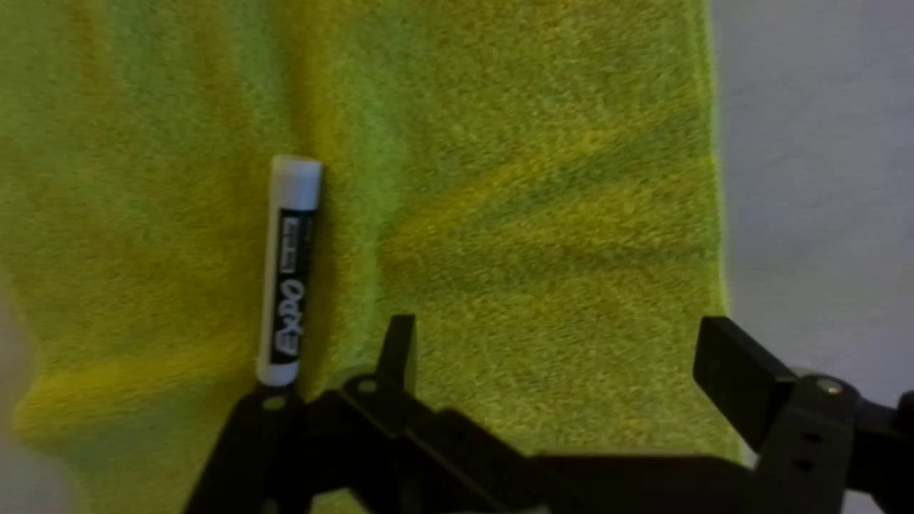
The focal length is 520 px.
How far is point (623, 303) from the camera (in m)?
0.212
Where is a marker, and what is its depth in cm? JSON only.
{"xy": [296, 170], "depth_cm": 20.8}
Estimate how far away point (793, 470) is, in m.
0.083
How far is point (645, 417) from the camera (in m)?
0.223
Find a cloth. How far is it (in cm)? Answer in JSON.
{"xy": [500, 118], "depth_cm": 19.8}
